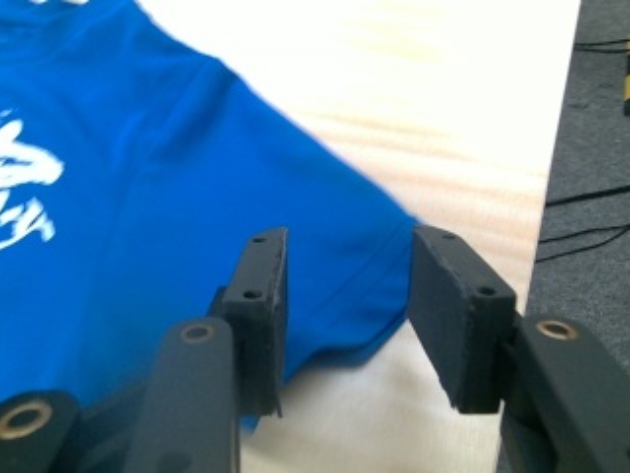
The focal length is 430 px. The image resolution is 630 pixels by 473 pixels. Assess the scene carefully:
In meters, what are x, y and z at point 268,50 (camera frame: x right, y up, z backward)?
(-0.022, 0.089, -0.204)

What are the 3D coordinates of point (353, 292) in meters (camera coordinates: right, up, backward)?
(0.013, -0.019, -0.142)

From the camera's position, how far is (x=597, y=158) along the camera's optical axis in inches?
37.59

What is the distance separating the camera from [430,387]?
5.00 inches

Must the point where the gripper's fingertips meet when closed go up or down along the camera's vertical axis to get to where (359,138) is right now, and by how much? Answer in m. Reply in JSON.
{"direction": "up", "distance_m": 0.046}

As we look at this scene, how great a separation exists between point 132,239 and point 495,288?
0.128 meters

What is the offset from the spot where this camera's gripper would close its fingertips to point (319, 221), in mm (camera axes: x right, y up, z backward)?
(-6, 12, -40)

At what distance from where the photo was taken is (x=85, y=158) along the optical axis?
0.175 metres

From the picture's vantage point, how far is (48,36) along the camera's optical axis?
0.704ft

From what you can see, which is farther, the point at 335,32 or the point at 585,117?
the point at 585,117

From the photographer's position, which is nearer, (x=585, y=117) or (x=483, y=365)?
(x=483, y=365)

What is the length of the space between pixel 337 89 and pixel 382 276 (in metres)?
0.091

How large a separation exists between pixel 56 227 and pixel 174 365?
12.9 centimetres

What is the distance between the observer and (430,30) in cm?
20.4

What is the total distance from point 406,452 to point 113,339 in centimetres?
9.1

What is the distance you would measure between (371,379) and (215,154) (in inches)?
4.14

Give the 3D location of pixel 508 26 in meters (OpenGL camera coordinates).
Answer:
(0.092, 0.100, -0.203)

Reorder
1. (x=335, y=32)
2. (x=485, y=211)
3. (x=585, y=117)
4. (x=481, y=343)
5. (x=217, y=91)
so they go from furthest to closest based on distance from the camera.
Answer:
(x=585, y=117), (x=335, y=32), (x=217, y=91), (x=485, y=211), (x=481, y=343)

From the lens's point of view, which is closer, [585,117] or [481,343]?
[481,343]

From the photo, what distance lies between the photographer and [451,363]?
0.076 m

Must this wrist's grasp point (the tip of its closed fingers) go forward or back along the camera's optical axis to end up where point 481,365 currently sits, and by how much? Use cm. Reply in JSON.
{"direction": "back", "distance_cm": 4.0}

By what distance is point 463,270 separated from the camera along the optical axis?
3.06 inches

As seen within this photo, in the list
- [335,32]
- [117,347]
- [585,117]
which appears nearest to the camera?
[117,347]

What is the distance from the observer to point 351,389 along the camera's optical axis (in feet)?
0.420

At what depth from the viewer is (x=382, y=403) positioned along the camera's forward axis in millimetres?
126

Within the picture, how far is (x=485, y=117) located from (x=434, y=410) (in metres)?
0.118

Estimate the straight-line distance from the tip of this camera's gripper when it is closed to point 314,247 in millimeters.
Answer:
39
